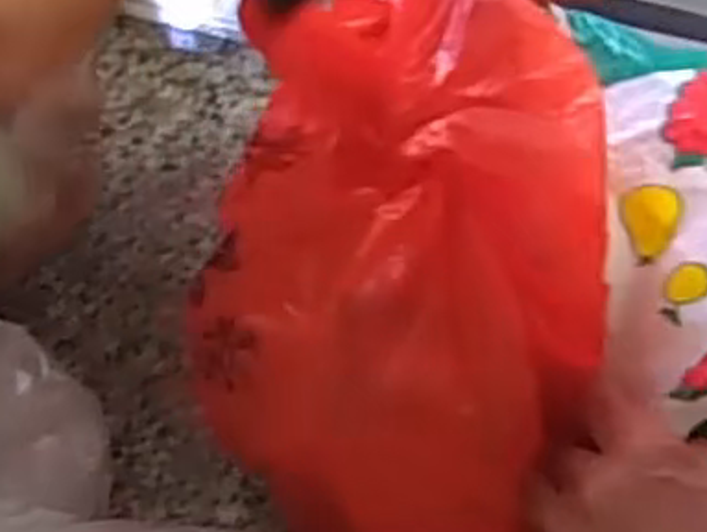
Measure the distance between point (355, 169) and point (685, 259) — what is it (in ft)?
0.502

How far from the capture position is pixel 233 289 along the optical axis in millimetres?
450

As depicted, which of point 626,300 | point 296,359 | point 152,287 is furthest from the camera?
point 152,287

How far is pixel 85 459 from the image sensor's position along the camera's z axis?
21.21 inches

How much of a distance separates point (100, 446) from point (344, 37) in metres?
0.219

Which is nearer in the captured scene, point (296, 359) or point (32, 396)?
point (296, 359)

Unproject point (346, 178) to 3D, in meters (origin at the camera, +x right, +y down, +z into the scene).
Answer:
(-0.003, -0.031, 0.424)

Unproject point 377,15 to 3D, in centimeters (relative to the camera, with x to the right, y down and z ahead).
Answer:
(0.9, -9.7, 46.8)

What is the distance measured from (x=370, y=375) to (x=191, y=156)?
0.265 meters

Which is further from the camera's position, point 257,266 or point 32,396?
point 32,396

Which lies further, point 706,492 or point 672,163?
point 672,163

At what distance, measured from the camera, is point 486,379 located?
1.421ft

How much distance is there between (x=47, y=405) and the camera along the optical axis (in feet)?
1.759

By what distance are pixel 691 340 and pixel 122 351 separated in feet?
0.905

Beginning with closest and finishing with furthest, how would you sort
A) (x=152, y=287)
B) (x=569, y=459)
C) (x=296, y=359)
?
(x=296, y=359), (x=569, y=459), (x=152, y=287)

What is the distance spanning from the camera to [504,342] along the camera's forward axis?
44.0cm

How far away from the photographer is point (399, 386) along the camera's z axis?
1.349ft

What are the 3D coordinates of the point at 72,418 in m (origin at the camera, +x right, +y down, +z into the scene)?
(-0.127, 0.069, 0.541)

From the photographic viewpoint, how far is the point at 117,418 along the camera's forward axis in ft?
1.921

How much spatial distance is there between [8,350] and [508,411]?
237mm

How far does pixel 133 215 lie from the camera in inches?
24.55

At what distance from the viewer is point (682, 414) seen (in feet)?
1.515

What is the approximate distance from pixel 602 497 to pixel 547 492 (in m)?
0.040
